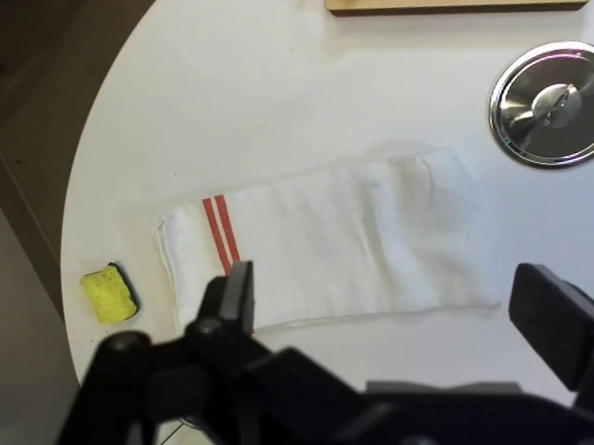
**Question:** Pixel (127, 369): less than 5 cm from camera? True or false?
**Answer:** false

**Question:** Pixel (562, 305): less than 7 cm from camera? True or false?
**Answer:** false

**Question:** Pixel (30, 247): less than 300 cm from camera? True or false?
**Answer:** true

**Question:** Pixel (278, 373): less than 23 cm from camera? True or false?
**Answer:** true

